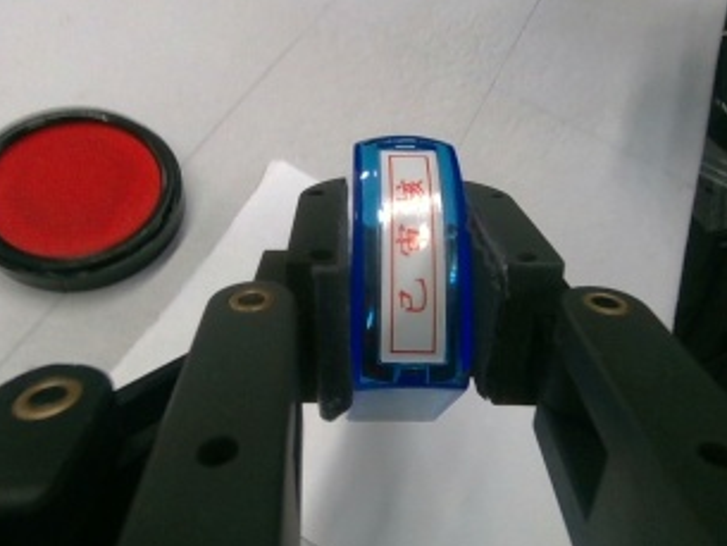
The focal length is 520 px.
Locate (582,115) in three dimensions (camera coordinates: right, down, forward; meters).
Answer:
(0.108, -0.077, 0.253)

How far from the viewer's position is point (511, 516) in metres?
0.16

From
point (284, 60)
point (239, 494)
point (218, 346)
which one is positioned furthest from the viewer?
point (284, 60)

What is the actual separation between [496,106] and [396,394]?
0.19 metres

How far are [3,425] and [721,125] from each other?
0.83 m

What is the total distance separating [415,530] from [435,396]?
2.89 inches

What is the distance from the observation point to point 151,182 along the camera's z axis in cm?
18.1

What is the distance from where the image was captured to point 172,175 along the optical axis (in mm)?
184

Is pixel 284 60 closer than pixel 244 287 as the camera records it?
No

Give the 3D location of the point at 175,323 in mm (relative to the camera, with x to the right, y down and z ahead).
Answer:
(-62, 17, 171)

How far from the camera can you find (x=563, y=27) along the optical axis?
11.19 inches

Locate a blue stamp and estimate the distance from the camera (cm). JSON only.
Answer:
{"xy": [408, 268], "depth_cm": 9.7}

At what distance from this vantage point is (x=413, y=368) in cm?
9.7

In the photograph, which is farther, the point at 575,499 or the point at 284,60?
the point at 284,60

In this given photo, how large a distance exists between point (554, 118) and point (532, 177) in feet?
0.14

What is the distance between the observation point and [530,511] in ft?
0.53

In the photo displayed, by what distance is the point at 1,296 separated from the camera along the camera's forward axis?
0.17 m

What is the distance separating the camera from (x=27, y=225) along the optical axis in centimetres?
16.7
